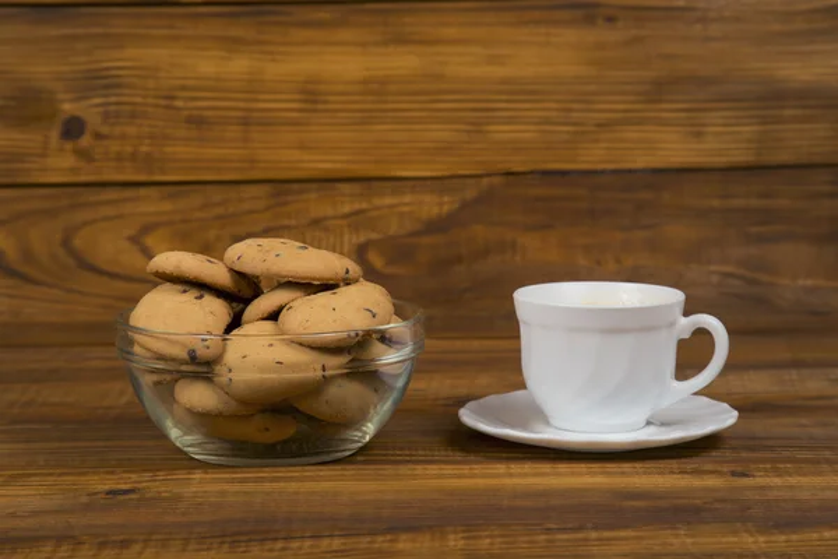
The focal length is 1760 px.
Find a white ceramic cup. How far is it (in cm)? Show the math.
Position in the image: (609, 352)
Edge pixels: (523, 350), (726, 355)
Size in pixels = sqrt((726 - 523)^2 + (355 - 350)^2) = 203 px
True size: about 10.7 cm
Distance = focal length * true size / size in pixels = 1760 * 10.7 / 203 = 92.8 cm
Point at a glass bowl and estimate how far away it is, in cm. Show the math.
Position in the image: (273, 387)
Edge pixels: (136, 393), (407, 385)
Size in pixels = sqrt((407 - 136)^2 + (393 - 385)^2) = 271 px
True size: about 13.6 cm
Distance = focal length * true size / size in pixels = 1760 * 13.6 / 271 = 88.3 cm
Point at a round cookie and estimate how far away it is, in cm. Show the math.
Position in the image: (271, 365)
Edge pixels: (214, 366), (348, 361)
Size in pixels = sqrt((348 - 214)^2 + (366 - 361)^2) = 134 px
True size: about 6.6 cm
Distance = focal length * true size / size in pixels = 1760 * 6.6 / 134 = 86.7 cm
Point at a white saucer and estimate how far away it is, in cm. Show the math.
Position in the image: (541, 432)
Edge pixels: (460, 418), (731, 424)
Size in pixels = sqrt((731 - 460)^2 + (424 - 418)^2) = 271 px
True size: about 14.5 cm
Distance = focal length * true size / size in pixels = 1760 * 14.5 / 271 = 94.2 cm
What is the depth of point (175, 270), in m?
0.882
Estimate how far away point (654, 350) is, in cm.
91.6
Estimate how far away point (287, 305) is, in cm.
88.7
